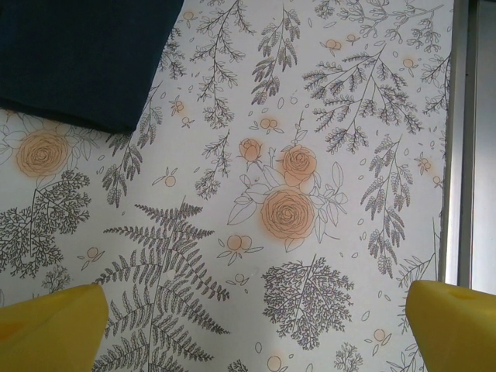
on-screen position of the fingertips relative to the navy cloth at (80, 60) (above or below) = below
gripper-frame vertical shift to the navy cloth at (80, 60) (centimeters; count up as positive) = 5.8
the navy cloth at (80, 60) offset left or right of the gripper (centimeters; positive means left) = 14.5
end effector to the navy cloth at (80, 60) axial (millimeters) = 201
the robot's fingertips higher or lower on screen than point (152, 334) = higher
